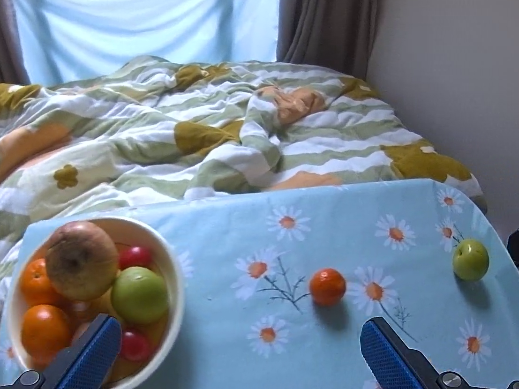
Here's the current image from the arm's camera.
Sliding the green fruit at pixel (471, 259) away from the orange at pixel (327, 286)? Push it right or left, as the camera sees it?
right
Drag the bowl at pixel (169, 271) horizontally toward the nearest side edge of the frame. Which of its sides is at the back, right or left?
right
